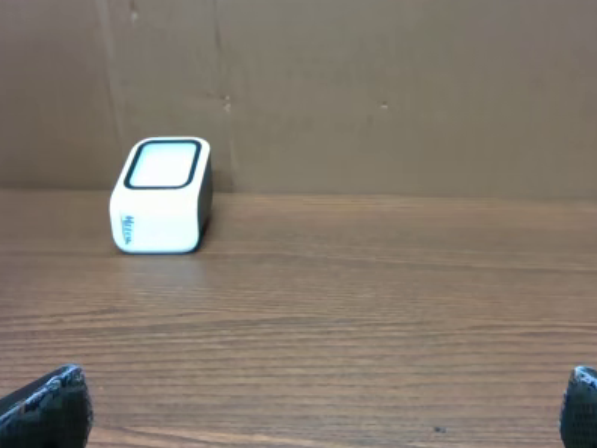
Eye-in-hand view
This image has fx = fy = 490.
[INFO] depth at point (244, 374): 353 mm
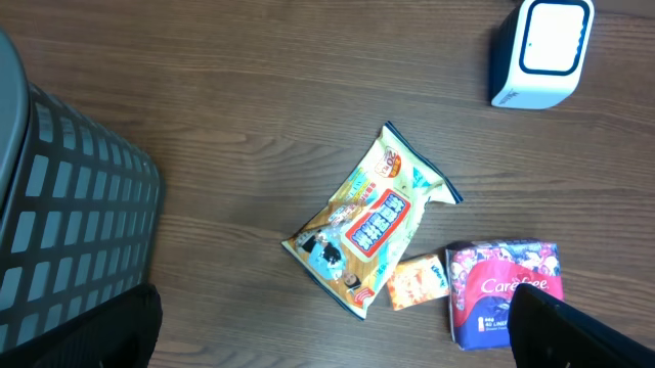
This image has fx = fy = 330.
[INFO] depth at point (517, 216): 453 mm
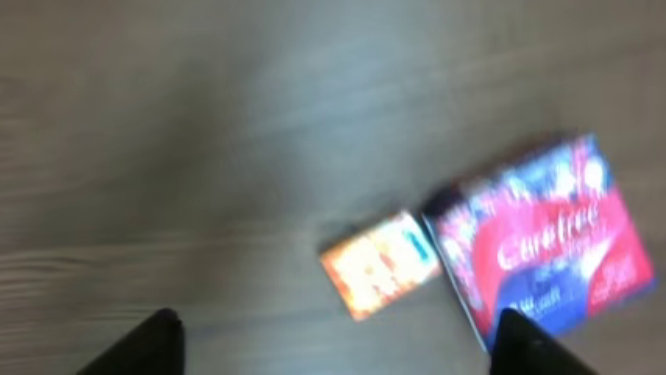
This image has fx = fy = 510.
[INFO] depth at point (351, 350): 402 mm
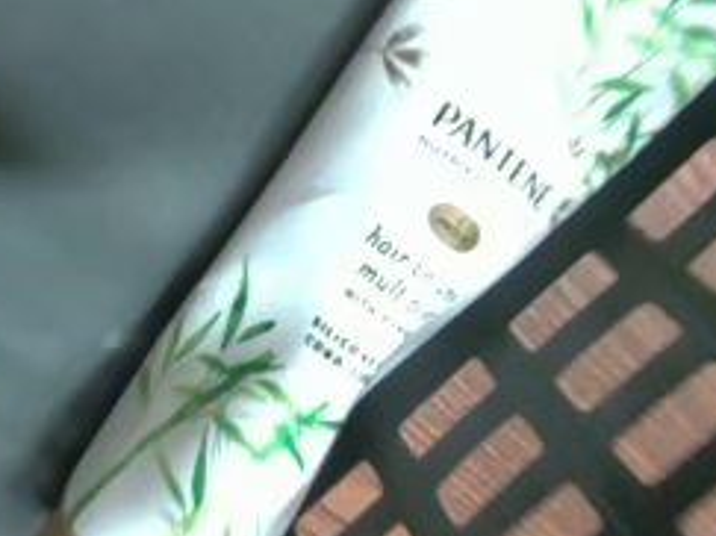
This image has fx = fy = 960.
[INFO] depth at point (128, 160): 208 mm
